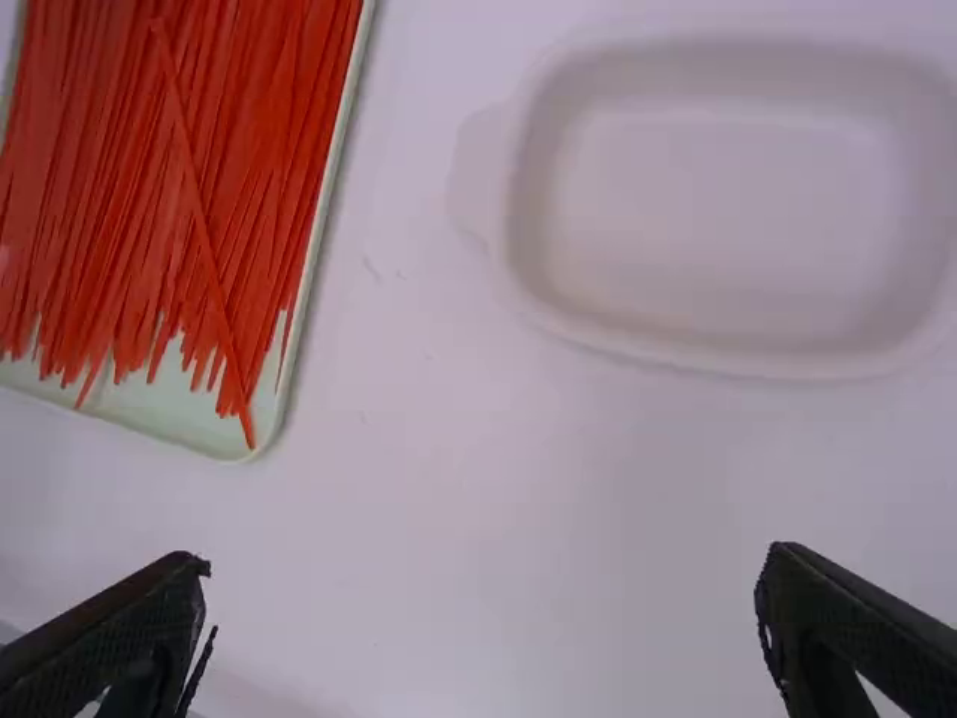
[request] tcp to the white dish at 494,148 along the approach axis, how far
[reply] Looks like 0.216 meters.
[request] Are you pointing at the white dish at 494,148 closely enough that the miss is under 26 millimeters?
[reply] no
